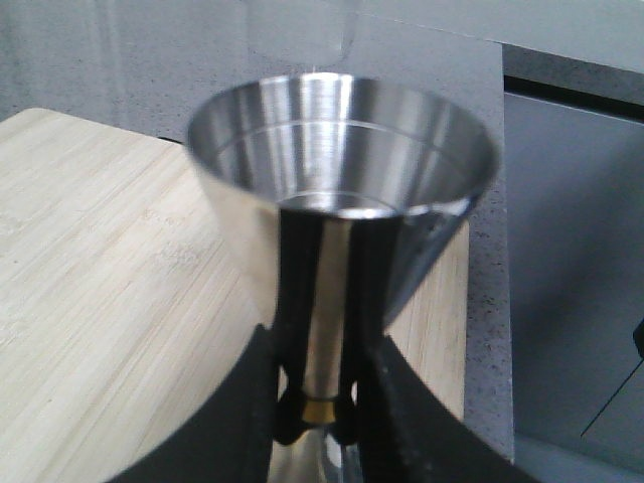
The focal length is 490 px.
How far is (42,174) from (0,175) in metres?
0.019

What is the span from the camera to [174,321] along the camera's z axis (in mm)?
195

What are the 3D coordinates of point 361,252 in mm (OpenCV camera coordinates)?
(5, 4, 68)

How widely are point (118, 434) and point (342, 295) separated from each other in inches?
4.74

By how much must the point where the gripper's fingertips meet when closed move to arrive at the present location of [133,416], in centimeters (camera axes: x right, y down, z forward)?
(-6.1, 3.0, 4.6)

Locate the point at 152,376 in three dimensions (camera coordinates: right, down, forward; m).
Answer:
(-0.059, 0.054, 0.175)

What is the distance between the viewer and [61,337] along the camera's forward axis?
0.601 feet

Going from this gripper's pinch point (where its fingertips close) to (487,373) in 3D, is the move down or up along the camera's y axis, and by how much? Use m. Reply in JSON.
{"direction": "down", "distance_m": 0.034}

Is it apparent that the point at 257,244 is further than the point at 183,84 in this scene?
No

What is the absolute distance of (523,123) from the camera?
66.1 cm

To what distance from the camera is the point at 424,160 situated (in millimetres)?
110

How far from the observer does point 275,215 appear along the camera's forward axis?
6.6 cm

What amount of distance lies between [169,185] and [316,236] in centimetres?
21.8

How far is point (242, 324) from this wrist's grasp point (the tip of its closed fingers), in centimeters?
8.8

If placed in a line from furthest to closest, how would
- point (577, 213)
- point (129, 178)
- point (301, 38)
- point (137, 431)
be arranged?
1. point (577, 213)
2. point (301, 38)
3. point (129, 178)
4. point (137, 431)

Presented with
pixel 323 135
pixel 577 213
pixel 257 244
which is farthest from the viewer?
pixel 577 213

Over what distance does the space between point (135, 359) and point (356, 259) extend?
13.9cm

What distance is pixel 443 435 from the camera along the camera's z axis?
72mm

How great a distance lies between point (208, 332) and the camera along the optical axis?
193mm

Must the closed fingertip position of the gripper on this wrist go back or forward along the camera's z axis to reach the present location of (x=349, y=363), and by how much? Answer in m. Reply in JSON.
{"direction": "back", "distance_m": 0.026}

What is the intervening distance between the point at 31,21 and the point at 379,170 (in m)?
0.505

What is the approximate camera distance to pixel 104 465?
149 millimetres

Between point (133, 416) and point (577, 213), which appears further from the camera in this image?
point (577, 213)

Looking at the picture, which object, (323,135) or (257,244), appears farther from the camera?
(323,135)

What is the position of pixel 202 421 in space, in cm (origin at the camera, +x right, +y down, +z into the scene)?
(-1.7, 2.8, 7.1)

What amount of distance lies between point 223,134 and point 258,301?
0.035m

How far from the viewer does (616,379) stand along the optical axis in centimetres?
84.2
